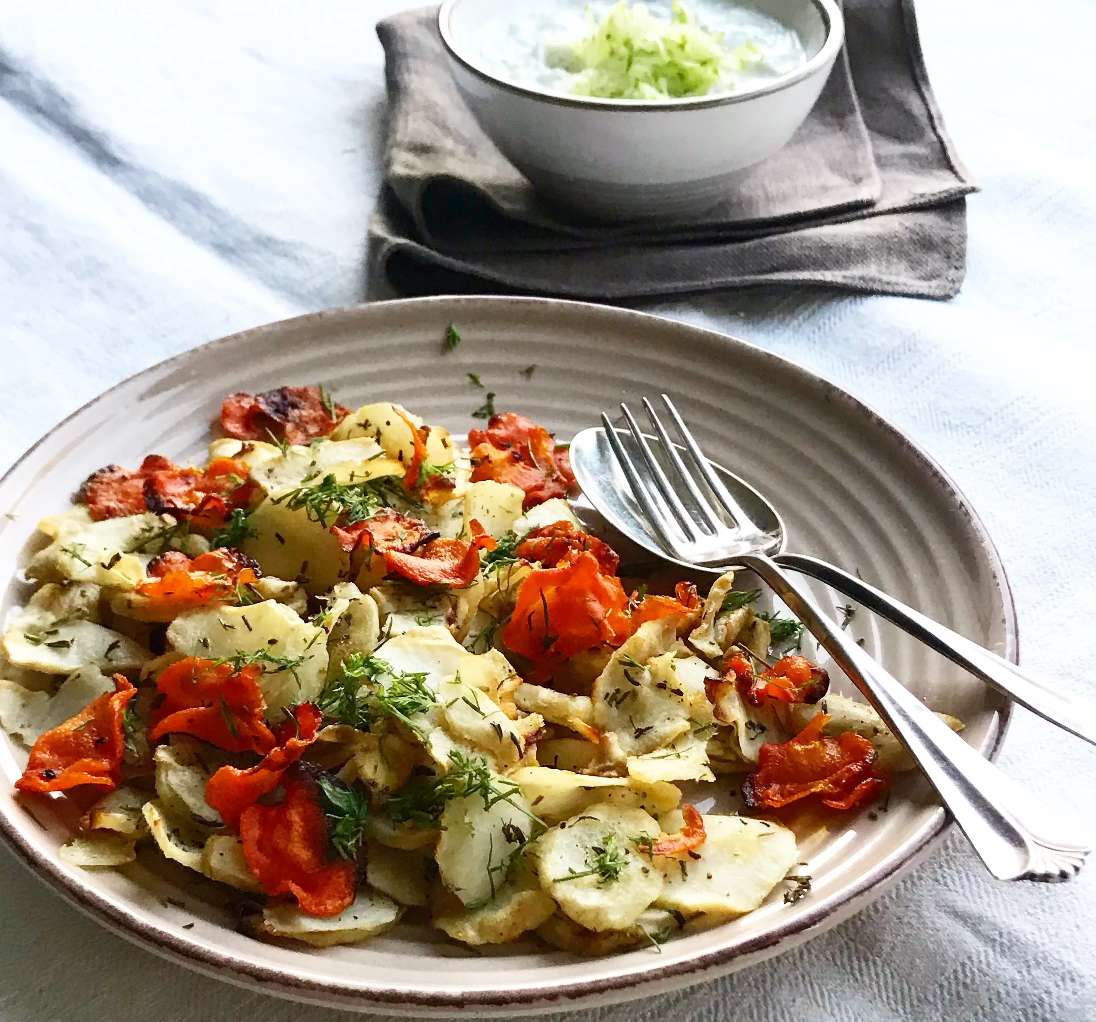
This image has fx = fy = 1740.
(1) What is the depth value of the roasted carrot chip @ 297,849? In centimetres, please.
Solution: 42.2 cm
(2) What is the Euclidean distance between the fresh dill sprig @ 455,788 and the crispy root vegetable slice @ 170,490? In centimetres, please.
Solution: 15.7 cm
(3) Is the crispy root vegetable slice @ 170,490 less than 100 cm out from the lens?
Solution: Yes
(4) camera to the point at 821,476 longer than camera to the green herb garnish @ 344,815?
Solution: Yes
